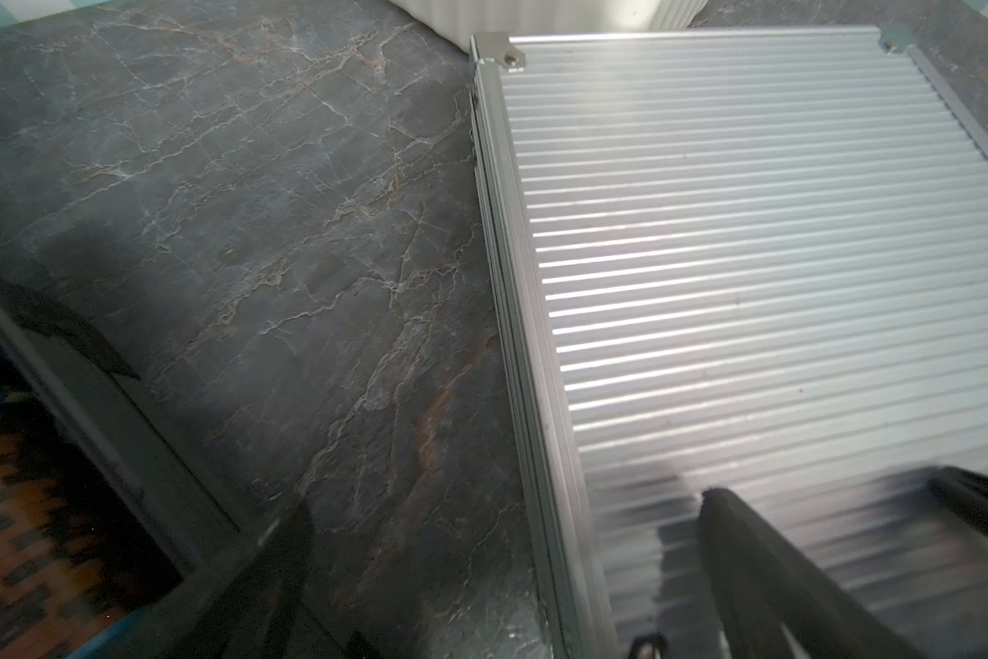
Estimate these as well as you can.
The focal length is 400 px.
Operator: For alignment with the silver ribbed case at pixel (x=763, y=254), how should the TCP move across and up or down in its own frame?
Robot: right 85 millimetres, then up 39 millimetres
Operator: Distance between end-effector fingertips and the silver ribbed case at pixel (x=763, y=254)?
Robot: 111 millimetres
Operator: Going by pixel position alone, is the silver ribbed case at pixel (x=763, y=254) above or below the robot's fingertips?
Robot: above
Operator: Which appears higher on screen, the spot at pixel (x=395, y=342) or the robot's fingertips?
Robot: the spot at pixel (x=395, y=342)
